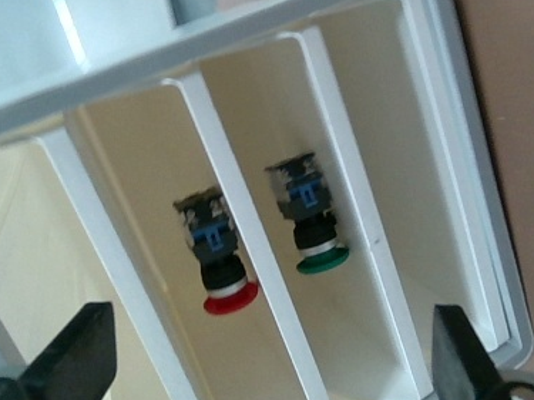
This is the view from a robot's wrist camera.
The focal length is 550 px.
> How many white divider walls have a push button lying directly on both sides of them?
Just one
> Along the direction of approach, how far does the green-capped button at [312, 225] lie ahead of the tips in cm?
20.9
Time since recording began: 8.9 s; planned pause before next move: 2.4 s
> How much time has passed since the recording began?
8.9 s
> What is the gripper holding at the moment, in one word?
Nothing
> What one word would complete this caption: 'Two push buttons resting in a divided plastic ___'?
Container
